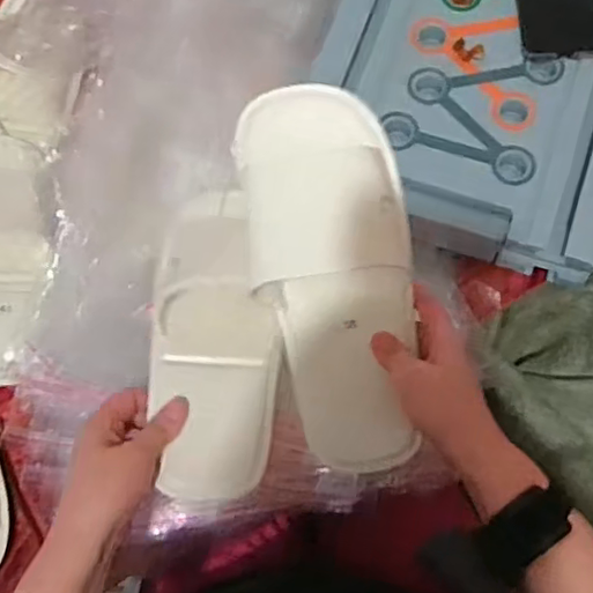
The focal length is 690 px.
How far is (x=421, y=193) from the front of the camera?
62.3 cm

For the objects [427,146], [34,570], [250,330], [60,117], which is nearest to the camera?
[34,570]

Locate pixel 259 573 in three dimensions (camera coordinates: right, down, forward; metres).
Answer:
(-0.032, 0.245, 0.597)

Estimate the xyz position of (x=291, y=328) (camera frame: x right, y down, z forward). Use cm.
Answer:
(-0.2, 2.5, 52.9)

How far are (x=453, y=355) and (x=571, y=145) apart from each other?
273 millimetres

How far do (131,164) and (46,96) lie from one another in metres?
0.179

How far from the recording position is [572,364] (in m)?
0.932

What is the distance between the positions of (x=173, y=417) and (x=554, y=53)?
1.590ft

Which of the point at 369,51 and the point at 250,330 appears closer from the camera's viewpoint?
the point at 250,330

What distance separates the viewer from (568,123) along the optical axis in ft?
2.093

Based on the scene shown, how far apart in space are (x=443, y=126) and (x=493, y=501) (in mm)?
361

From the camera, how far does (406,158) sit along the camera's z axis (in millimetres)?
635

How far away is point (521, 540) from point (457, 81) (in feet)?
1.401

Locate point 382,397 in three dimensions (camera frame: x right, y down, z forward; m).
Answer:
(0.064, 0.075, 0.510)

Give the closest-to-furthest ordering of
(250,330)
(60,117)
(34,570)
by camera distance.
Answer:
1. (34,570)
2. (250,330)
3. (60,117)

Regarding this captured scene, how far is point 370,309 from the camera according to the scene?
20.44 inches

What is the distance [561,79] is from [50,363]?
52.3 cm

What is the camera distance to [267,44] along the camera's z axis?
0.720 m

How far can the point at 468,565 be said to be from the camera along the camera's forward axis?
0.436m

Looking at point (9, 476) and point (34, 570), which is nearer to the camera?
point (34, 570)

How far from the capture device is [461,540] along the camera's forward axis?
441mm

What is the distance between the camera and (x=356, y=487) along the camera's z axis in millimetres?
540

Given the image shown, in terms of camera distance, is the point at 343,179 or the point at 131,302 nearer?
the point at 343,179
